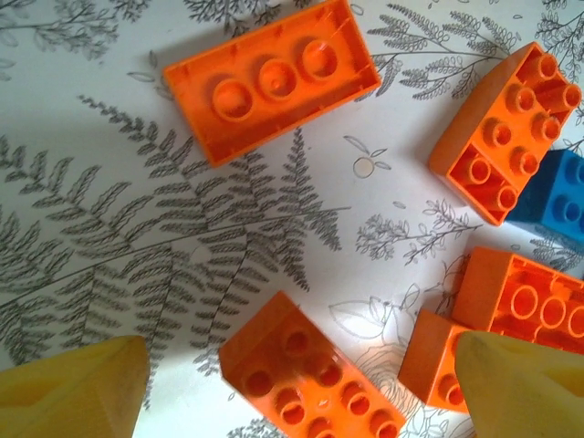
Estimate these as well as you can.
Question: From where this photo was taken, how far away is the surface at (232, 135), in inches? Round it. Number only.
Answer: 4

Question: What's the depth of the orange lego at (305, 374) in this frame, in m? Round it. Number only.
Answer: 0.11

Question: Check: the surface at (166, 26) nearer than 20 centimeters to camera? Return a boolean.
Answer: True

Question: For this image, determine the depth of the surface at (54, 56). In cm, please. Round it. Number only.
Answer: 11

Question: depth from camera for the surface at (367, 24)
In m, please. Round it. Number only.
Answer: 0.13

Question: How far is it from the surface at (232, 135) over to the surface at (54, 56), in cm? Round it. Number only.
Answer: 6

